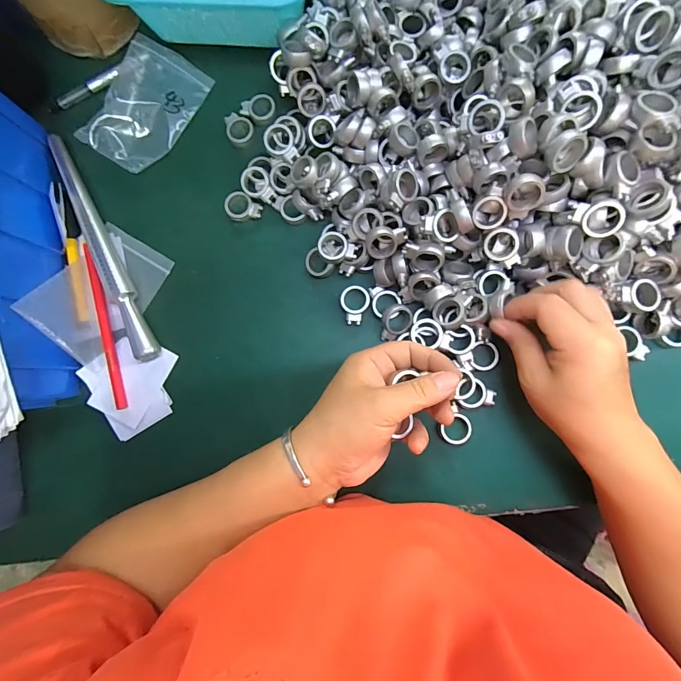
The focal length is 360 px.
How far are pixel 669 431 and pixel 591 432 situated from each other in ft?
0.418

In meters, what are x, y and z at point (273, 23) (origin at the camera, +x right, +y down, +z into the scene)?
(-0.058, -0.277, 0.312)

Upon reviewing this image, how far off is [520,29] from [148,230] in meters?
0.364

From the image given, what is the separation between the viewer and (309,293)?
0.331 m

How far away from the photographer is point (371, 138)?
0.983 feet

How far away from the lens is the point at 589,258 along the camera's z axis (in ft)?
0.915

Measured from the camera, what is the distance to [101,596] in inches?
7.51

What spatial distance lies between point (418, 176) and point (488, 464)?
24.7 centimetres

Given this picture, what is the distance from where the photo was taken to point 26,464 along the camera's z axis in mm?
338

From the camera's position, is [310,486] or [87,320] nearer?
[310,486]

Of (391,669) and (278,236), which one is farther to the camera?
(278,236)

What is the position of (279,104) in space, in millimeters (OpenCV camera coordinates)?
(-58, -224, 340)

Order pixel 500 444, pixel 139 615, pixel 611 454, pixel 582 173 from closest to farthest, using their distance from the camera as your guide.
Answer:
pixel 139 615, pixel 611 454, pixel 582 173, pixel 500 444

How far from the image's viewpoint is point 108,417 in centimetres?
32.6

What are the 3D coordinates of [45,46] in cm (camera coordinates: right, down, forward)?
(-28.9, -28.9, 35.3)

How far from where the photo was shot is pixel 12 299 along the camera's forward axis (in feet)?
0.909

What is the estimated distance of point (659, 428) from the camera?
0.299 meters

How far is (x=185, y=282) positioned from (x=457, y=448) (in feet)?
0.948

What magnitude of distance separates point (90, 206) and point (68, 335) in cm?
12.4

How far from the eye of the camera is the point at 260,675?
12.9 cm

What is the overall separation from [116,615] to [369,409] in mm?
166

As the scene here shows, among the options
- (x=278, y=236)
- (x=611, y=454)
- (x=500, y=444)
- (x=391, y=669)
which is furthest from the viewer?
(x=278, y=236)
